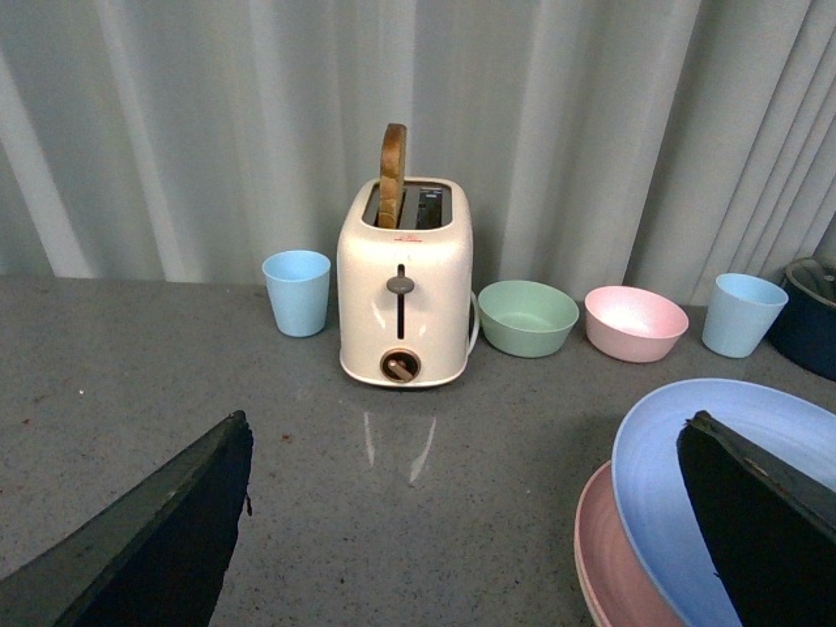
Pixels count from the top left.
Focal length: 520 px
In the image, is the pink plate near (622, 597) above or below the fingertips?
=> The pink plate near (622, 597) appears below the fingertips in the image.
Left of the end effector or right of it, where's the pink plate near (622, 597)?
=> Right, judging by the image.
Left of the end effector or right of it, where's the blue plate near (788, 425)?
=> Right, judging by the image.
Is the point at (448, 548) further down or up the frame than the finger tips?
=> The point at (448, 548) is further down in the frame.
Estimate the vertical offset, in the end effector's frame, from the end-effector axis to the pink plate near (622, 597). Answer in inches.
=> Move 11 inches down.
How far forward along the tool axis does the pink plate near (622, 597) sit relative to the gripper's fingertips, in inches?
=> Approx. 5 inches.
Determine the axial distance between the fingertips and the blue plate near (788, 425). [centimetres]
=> Looks like 22 centimetres.
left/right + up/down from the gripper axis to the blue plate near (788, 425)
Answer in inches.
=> It's 11 inches right and 8 inches down.
